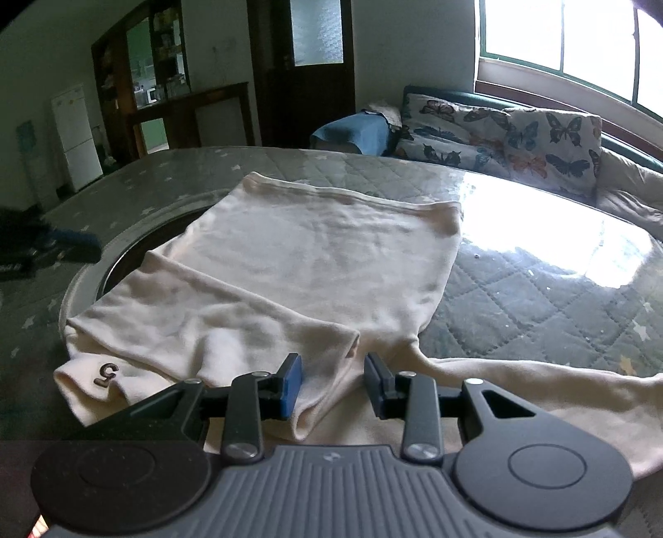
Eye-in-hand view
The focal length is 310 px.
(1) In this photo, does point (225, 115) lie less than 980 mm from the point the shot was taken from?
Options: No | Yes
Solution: No
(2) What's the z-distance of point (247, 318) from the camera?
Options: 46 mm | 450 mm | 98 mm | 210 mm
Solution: 210 mm
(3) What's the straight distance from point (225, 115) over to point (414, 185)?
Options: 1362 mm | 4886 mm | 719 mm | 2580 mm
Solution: 2580 mm
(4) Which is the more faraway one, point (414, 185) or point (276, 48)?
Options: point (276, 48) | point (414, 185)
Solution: point (276, 48)
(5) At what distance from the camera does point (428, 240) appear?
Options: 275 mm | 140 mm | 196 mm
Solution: 275 mm
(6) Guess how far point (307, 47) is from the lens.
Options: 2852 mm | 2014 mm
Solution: 2014 mm
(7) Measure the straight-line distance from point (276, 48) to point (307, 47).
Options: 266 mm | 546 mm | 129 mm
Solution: 266 mm
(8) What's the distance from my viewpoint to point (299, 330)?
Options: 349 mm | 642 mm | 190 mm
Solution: 190 mm
